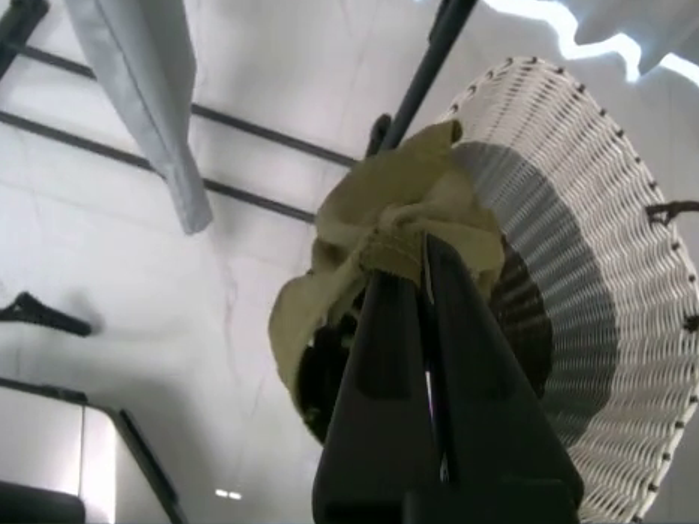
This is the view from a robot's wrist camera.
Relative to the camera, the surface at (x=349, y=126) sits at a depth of 102 cm.
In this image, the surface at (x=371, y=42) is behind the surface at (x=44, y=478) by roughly 57 cm.
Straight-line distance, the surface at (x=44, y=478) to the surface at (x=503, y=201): 71 cm.
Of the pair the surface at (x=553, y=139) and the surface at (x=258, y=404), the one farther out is the surface at (x=258, y=404).
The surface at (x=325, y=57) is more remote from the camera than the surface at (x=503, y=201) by 28 cm.
